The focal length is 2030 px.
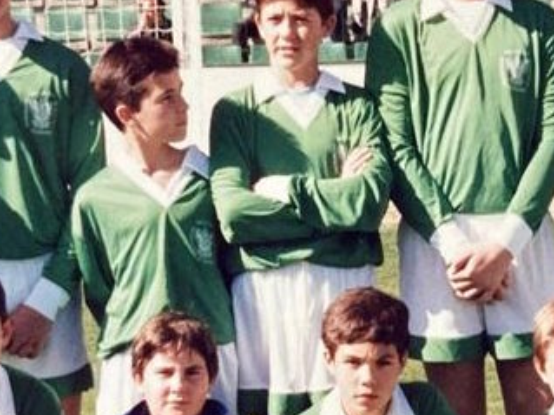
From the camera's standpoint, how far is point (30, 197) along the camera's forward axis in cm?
510

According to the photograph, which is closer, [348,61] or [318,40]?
[318,40]

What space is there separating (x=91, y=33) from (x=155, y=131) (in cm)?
670

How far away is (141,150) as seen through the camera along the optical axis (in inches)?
197

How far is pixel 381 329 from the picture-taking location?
4.41 metres

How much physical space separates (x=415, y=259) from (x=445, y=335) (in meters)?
0.21

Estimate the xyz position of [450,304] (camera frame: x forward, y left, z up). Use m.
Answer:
(5.02, -0.43, -0.24)

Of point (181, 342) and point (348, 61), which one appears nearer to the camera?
point (181, 342)

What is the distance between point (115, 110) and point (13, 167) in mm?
311

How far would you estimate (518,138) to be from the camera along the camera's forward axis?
499cm

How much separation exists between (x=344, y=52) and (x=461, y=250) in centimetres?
1381

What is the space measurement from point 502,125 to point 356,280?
527 mm

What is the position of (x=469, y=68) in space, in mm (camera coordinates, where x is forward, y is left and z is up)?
(5023, -478, 345)

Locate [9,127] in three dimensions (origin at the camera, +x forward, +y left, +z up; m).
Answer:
(5.08, 0.66, 0.20)

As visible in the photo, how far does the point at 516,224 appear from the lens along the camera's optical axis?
4.89 metres

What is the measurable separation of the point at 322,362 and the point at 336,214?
15.1 inches

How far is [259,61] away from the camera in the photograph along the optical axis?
18.2m

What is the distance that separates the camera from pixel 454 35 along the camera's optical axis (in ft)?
16.6

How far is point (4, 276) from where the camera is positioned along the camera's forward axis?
508cm

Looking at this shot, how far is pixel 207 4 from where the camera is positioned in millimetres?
19794
